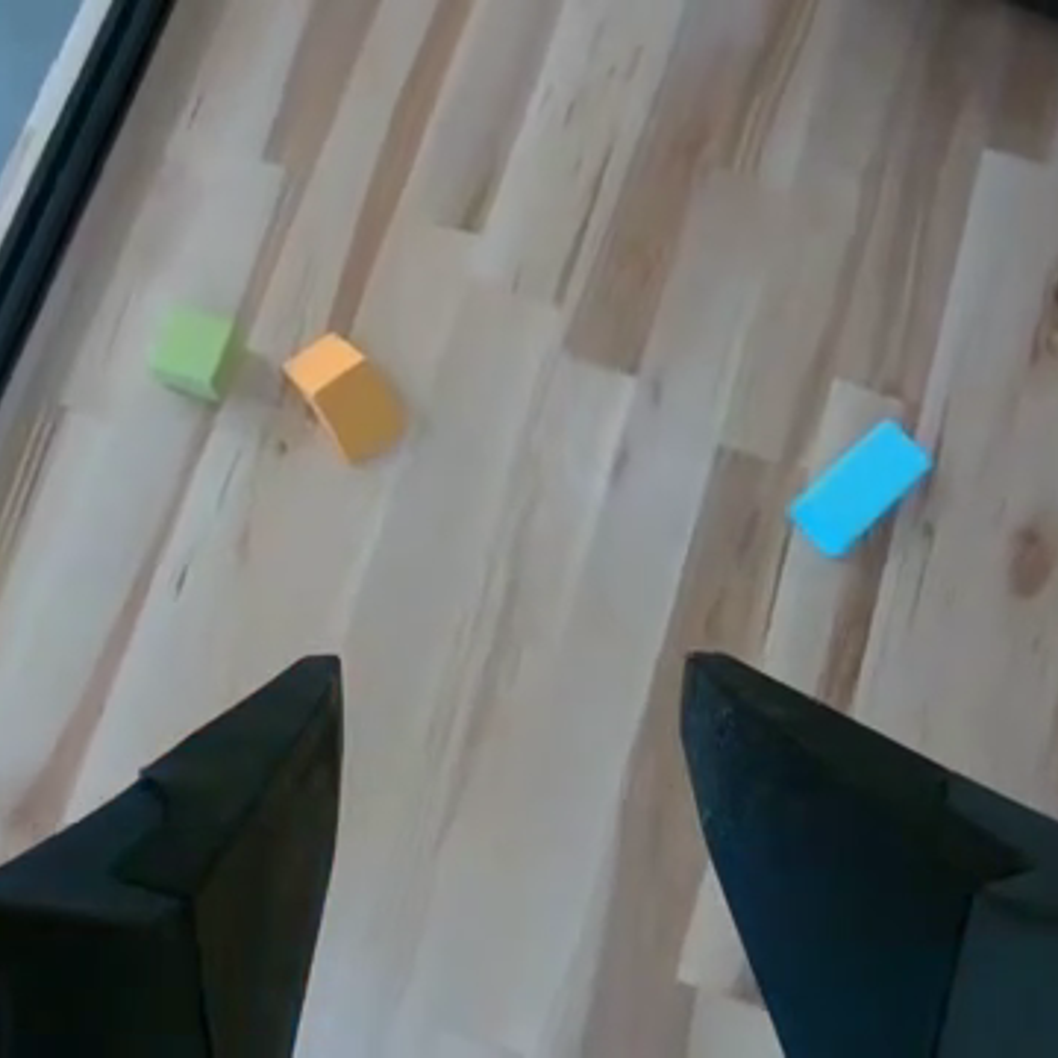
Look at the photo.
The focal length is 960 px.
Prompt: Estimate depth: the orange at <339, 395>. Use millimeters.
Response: roughly 413 millimeters

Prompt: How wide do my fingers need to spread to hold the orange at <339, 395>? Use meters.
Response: roughly 0.04 meters

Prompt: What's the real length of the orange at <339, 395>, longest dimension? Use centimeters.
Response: roughly 6 centimeters

